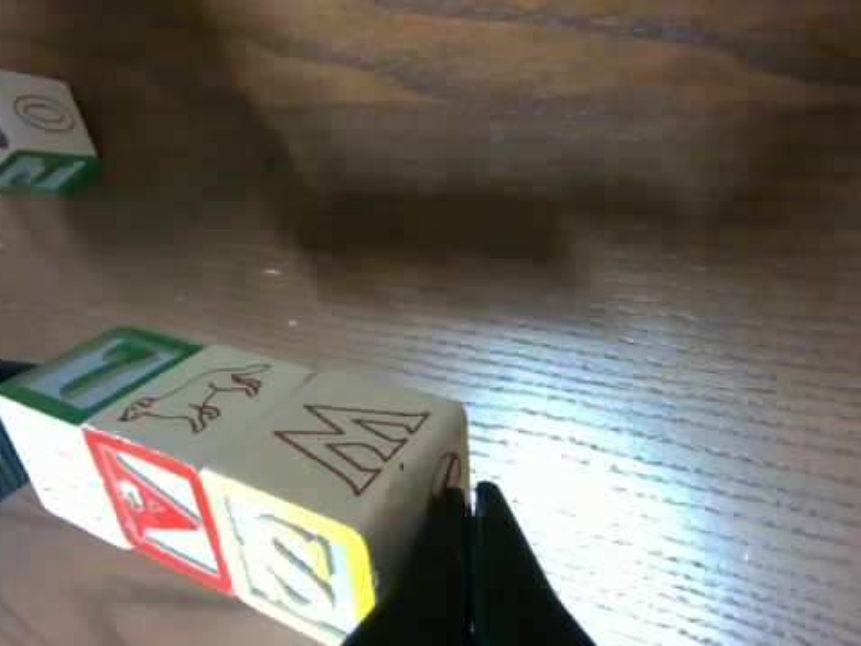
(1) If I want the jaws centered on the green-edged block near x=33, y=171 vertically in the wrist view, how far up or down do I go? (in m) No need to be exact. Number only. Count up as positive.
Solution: +0.03
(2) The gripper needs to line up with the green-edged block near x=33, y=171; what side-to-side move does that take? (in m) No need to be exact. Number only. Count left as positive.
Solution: +0.15
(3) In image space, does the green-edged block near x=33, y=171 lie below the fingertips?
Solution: no
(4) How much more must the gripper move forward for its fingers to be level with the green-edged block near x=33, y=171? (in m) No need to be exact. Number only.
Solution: 0.13
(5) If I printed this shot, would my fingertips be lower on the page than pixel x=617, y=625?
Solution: no
